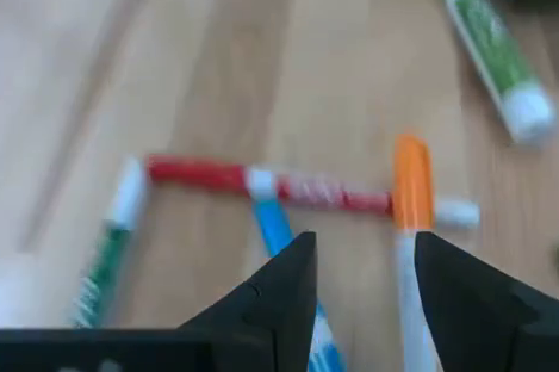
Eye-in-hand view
Cropping in from just one edge, from which edge, top or bottom, would the green marker near x=516, y=92 survive longer than the orange marker near x=414, y=193?
bottom
If you cut the picture in two and binned the half with the orange marker near x=414, y=193, which half, right or left, did you bin?
right
The arm sets a ruler down so it separates the green marker near x=516, y=92 from the orange marker near x=414, y=193. Which side of the ruler is the orange marker near x=414, y=193 on in the image, left or right?
left
From the wrist camera's view, which side of the green marker near x=516, y=92 faces toward the gripper: right or left?
left
Viewed upside down, would the green marker near x=516, y=92 look higher in the photo than the orange marker near x=414, y=193?
no
